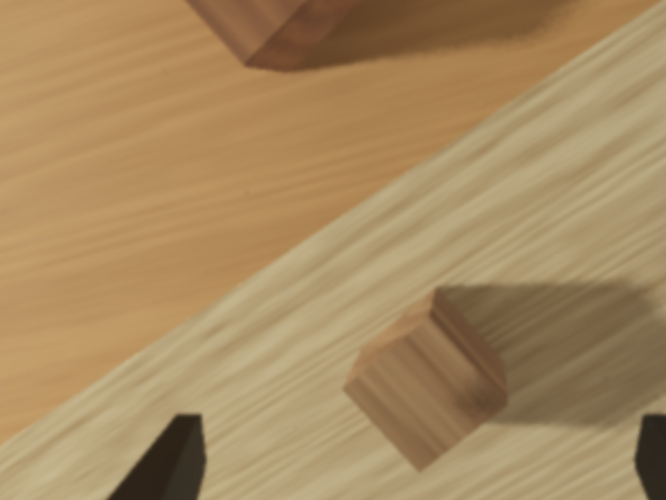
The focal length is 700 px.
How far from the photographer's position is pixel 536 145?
16.4cm

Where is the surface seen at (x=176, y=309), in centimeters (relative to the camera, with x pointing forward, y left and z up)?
(19.4, 4.2, -1.6)

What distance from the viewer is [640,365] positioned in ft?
0.56

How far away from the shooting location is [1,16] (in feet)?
0.61

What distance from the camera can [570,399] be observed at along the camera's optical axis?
175mm

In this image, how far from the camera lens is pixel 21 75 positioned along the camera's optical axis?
18.9 cm

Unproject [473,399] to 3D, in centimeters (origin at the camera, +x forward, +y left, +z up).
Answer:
(15.3, -3.1, -3.3)

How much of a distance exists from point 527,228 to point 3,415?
0.520 feet

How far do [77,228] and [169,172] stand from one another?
0.03 m

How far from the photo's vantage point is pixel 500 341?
176 millimetres

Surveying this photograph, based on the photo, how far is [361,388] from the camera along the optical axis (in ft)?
0.52

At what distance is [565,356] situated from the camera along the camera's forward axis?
17.3 centimetres
